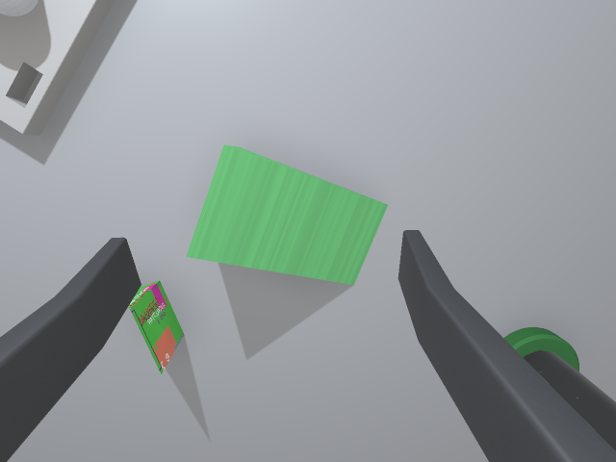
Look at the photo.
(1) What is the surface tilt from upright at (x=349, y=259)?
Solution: 61 degrees
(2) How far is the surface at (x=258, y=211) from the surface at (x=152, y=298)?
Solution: 14 centimeters
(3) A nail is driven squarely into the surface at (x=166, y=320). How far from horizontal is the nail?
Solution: 0 degrees
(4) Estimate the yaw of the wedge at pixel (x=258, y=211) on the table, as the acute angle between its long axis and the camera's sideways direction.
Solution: 21 degrees
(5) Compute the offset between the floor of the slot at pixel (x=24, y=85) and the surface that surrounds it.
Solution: 2 centimeters
